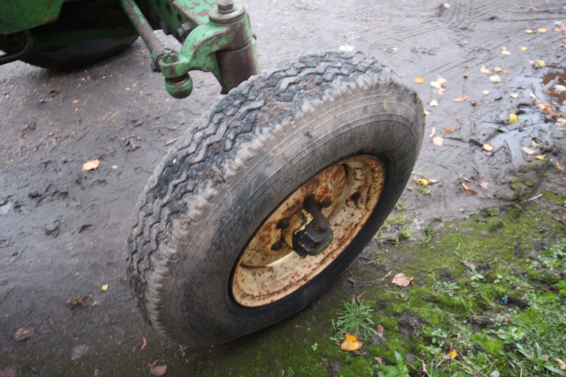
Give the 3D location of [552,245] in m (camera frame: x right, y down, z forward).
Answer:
(1.70, 0.36, 2.46)

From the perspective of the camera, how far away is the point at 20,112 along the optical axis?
13.1 feet

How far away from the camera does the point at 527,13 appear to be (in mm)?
4863

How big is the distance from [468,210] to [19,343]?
3071 mm

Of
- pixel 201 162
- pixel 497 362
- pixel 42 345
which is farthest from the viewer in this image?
pixel 42 345

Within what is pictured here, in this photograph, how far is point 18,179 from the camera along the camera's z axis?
11.1 ft

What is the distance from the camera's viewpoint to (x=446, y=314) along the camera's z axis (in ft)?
7.21

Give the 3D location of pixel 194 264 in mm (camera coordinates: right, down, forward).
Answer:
(-333, 286, 1462)

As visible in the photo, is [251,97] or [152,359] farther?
[152,359]

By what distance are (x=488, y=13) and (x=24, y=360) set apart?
19.2 feet

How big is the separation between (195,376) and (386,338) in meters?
1.07

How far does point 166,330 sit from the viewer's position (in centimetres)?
167

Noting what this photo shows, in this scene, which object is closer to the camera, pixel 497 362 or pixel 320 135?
pixel 320 135

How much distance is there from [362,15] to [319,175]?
3.99 meters

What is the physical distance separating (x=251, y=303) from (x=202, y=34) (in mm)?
1319

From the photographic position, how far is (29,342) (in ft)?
7.80

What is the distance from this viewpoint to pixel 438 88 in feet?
12.8

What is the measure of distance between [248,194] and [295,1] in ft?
15.6

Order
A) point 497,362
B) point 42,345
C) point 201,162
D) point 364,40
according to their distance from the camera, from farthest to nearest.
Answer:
point 364,40, point 42,345, point 497,362, point 201,162

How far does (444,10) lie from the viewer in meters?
5.00

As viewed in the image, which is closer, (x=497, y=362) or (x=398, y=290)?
(x=497, y=362)

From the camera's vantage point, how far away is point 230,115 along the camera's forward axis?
4.88 feet

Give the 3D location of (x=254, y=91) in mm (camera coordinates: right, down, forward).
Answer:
(-110, -381, 1527)
